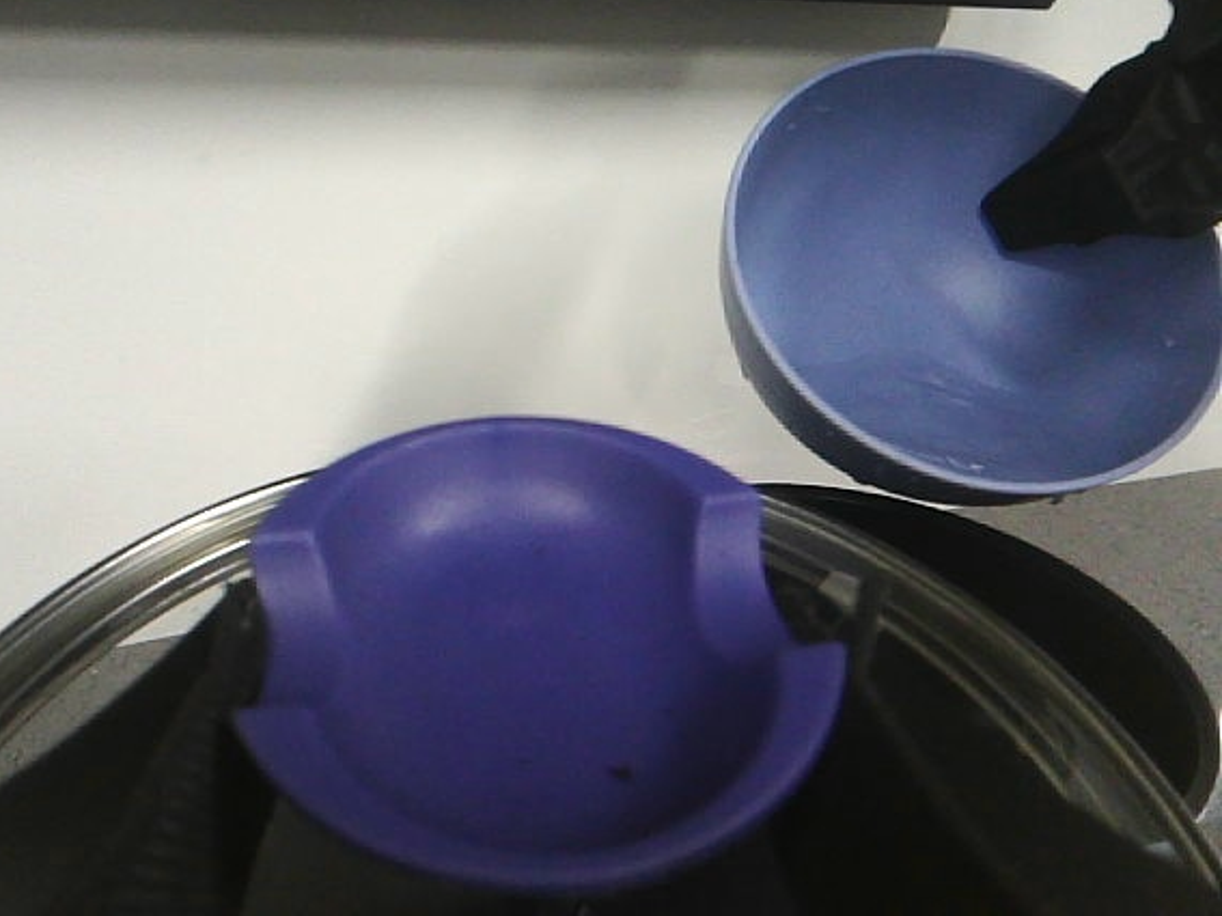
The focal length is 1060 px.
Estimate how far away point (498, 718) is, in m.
0.11
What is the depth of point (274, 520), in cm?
11.2
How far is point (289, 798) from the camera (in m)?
0.09
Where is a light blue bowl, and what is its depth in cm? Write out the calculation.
Position in the image: (921, 270)
Endpoints: (970, 52), (970, 503)
Size in the image = 503 - 52 = 451 px
Actual size ≈ 13.6 cm
Distance from the camera = focal length · actual size / size in the image = 1060 · 13.6 / 451 = 32.0 cm
